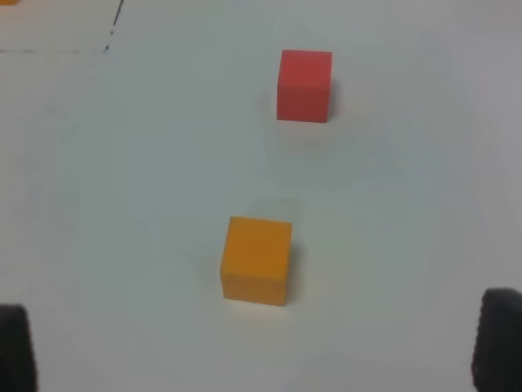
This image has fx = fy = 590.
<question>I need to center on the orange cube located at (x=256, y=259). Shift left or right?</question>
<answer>right</answer>
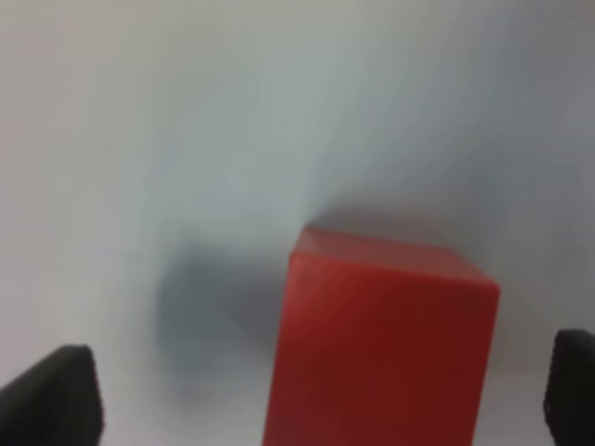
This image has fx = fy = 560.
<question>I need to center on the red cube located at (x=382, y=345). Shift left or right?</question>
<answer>right</answer>
